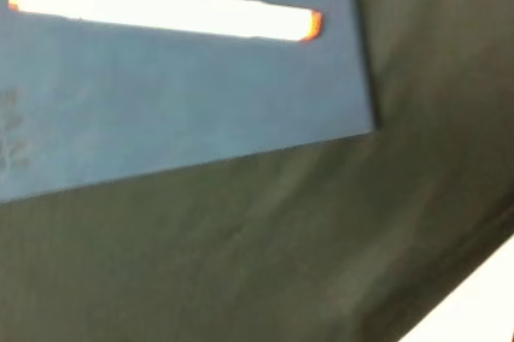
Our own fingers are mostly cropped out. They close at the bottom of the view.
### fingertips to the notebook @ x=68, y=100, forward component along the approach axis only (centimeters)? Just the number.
25.4

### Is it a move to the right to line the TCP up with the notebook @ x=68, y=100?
No.

